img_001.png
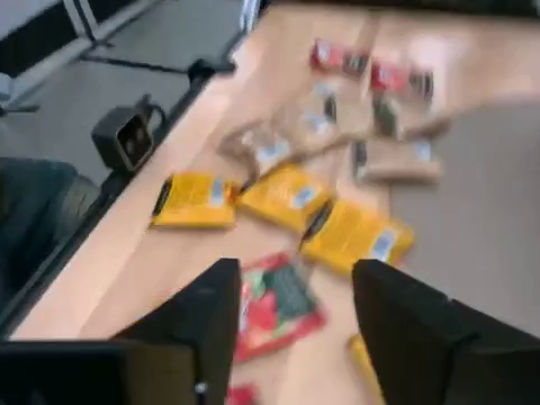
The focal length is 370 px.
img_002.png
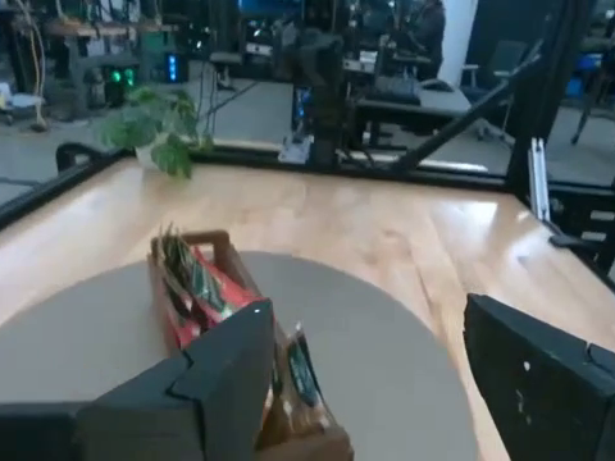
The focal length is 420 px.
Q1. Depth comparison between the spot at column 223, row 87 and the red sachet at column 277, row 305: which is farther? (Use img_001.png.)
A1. spot at column 223, row 87

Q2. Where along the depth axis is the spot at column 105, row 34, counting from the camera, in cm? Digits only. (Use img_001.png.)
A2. 255.4

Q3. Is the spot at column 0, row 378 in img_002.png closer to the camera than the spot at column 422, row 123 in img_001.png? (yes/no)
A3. yes

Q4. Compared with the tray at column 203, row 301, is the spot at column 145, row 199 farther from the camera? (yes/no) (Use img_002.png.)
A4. yes

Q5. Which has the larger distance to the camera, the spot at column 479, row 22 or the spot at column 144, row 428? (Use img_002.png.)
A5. spot at column 479, row 22

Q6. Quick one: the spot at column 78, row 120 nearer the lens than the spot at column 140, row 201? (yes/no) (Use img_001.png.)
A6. no

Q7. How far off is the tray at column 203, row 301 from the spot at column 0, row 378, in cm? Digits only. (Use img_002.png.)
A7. 17.2

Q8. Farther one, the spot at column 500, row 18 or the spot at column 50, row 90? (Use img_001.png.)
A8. spot at column 50, row 90

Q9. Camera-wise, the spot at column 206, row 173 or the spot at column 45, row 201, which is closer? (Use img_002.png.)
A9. spot at column 45, row 201

